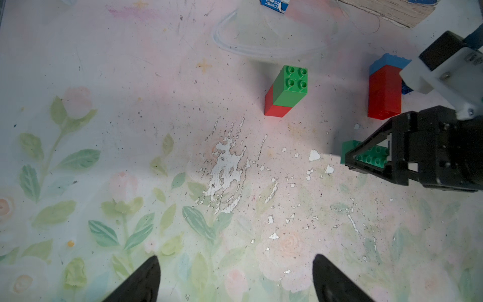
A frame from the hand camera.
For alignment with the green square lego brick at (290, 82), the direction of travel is right.
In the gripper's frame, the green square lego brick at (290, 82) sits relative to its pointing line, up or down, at 8 cm up.
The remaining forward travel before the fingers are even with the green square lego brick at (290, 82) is 17 cm.
